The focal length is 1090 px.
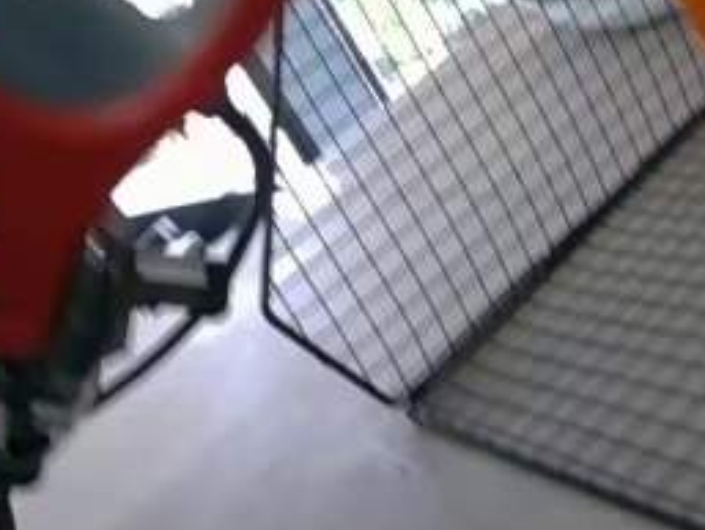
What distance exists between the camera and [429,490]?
383 millimetres

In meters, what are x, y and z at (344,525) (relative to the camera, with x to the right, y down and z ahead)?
(-0.004, 0.089, 0.394)

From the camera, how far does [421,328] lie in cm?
46.3

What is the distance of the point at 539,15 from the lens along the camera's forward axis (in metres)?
0.73

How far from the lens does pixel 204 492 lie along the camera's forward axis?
1.512 ft

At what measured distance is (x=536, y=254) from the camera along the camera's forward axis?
45.7 cm

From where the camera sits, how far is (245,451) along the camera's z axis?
46.9 centimetres

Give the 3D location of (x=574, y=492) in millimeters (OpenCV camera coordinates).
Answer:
(66, 67, 343)

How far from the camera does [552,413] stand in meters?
0.38

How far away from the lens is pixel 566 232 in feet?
1.49

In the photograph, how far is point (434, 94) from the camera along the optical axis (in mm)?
718

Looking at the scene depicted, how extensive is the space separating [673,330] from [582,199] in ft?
0.35

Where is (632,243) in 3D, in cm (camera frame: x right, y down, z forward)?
(10.7, -1.0, 43.3)
